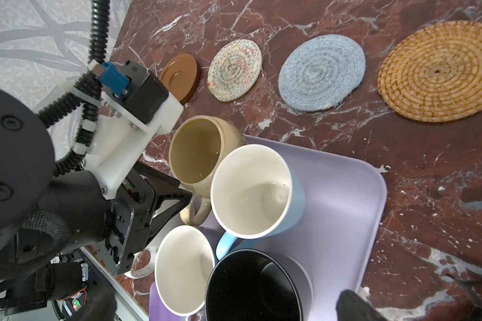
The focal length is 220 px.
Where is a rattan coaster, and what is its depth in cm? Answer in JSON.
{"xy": [448, 72], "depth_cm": 23.2}
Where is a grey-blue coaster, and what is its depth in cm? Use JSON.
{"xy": [322, 70], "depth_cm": 30.1}
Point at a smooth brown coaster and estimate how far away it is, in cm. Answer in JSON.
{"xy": [181, 73], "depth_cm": 45.1}
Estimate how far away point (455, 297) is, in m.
0.199
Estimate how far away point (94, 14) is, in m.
0.136
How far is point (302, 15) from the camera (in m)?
0.345
